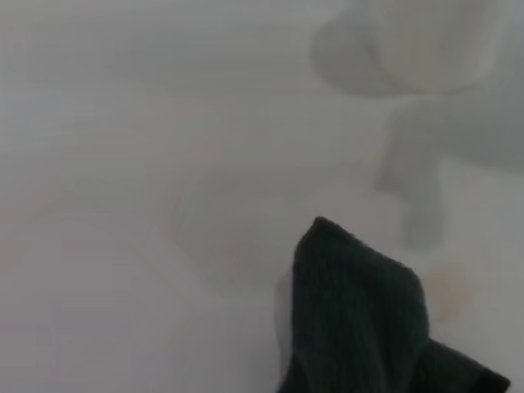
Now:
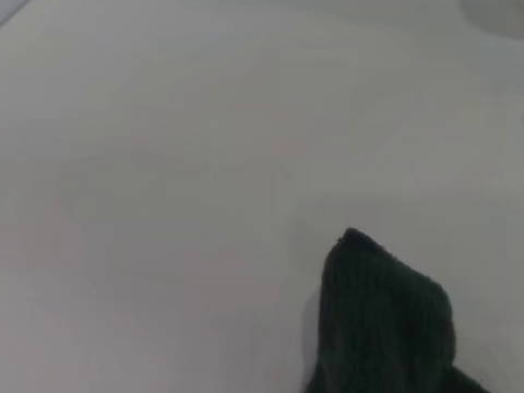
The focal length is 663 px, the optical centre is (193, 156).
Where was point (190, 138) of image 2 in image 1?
[23, 279]
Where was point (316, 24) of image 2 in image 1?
[155, 102]
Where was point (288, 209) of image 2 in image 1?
[155, 367]
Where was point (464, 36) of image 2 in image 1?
[318, 102]
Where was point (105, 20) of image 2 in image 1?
out of view
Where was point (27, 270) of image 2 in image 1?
out of view
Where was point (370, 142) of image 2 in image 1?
[238, 255]
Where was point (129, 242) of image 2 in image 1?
out of view
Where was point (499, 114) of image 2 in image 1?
[372, 198]
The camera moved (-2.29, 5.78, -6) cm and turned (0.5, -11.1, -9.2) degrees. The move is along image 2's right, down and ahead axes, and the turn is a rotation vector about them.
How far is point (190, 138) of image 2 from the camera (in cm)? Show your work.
Same point in image 1: (23, 279)
Lens distortion: small
Without the rotation = (23, 279) rotated by (-0.5, 11.1, 9.2) degrees = (137, 263)
Disparity in y = 263 - 138 = 125 px
Pixels from centre = 263 - 156 = 107 px
Depth = (focal length * move down - pixels from centre * move ahead) / disparity = (663 * 5.78 - 107 * (-6)) / 125 = (3832.14 - (-642)) / 125 = 4474.14 / 125 = 35.8 cm
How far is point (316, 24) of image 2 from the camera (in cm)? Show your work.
Same point in image 1: (155, 102)
Lens distortion: small
Without the rotation = (155, 102) rotated by (-0.5, 11.1, 9.2) degrees = (292, 112)
Disparity in y = 112 - 24 = 88 px
Pixels from centre = 112 - 156 = -44 px
Depth = (focal length * move down - pixels from centre * move ahead) / disparity = (663 * 5.78 - (-44) * (-6)) / 88 = (3832.14 - 264) / 88 = 3568.14 / 88 = 40.5 cm
